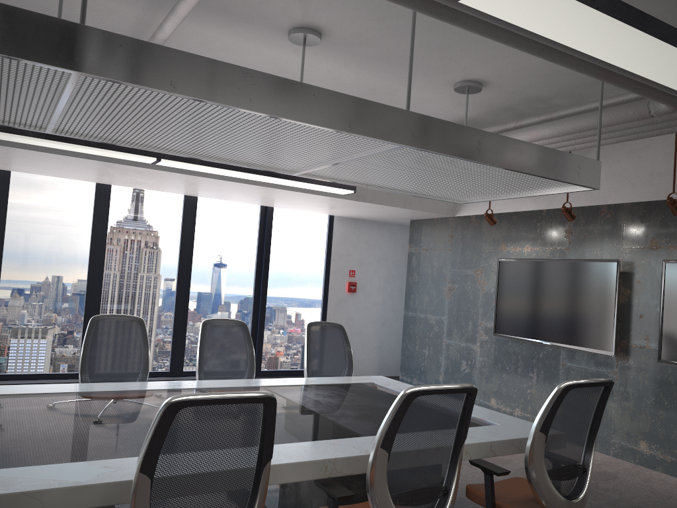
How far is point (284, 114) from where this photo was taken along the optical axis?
277 centimetres

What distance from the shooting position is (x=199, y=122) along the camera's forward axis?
3.03m

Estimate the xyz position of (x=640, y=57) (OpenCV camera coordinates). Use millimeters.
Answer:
(1112, -722, 2160)

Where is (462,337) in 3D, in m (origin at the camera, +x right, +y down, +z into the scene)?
(1.64, 1.10, 7.78)

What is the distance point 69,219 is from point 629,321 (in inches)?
259

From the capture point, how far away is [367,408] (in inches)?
148

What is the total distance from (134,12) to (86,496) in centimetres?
338

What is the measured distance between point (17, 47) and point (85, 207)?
223 inches

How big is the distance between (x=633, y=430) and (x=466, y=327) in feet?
8.15

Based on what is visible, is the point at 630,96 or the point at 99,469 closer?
the point at 99,469

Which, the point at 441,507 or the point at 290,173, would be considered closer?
the point at 441,507

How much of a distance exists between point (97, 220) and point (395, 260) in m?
4.72

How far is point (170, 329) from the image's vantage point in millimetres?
8058

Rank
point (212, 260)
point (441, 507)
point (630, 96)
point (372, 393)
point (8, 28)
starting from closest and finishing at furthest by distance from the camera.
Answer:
point (8, 28) < point (441, 507) < point (372, 393) < point (630, 96) < point (212, 260)

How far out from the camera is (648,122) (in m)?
4.09

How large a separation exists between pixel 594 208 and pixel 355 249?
4081 millimetres

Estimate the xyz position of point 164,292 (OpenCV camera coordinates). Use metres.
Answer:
(-2.38, 0.52, 8.00)

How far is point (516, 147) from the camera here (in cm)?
357

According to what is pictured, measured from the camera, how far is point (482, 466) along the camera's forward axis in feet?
10.0

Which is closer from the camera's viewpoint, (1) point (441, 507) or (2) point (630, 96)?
(1) point (441, 507)

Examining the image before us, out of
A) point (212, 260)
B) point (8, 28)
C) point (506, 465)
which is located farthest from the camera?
point (212, 260)

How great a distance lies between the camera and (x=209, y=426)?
2.00 metres

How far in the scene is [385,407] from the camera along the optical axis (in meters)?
3.81
